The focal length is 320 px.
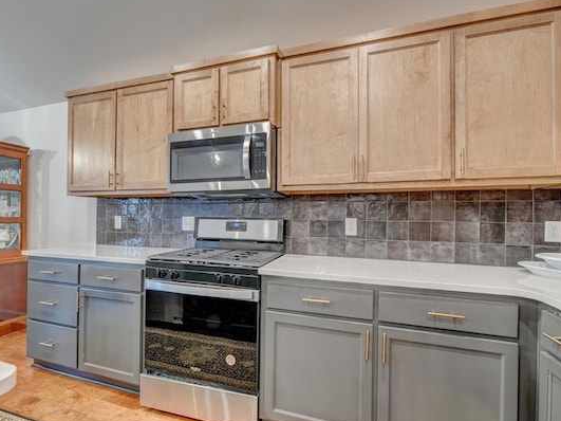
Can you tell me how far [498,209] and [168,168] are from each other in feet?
6.98

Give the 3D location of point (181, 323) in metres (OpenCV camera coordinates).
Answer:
(-0.60, 0.68, 1.87)

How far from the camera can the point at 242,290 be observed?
1751 mm

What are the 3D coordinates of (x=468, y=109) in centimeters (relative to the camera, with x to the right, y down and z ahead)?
(98, -53, 173)

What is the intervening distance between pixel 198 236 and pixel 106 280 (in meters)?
0.72

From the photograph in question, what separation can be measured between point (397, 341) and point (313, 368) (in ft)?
1.46

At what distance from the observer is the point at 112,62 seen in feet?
8.67

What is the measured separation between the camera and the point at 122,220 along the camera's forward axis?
285 cm

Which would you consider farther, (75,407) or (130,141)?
(130,141)

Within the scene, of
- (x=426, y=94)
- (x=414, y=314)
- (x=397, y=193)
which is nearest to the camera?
(x=414, y=314)

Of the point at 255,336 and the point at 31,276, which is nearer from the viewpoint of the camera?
the point at 255,336

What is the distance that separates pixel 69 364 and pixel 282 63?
2.53 metres

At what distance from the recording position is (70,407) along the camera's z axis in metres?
1.90

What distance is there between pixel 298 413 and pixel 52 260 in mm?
1979

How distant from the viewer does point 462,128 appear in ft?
5.70

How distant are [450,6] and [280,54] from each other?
1.02 metres

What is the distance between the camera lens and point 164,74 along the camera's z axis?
7.57ft

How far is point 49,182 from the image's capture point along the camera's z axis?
324 cm

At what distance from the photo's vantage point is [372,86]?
188 centimetres

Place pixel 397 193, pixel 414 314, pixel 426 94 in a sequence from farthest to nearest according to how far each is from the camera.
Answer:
pixel 397 193
pixel 426 94
pixel 414 314

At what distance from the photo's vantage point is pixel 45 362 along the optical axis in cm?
233

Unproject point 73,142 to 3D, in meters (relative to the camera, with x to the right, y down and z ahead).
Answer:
(-1.73, -0.57, 2.56)

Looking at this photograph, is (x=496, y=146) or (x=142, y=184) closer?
(x=496, y=146)
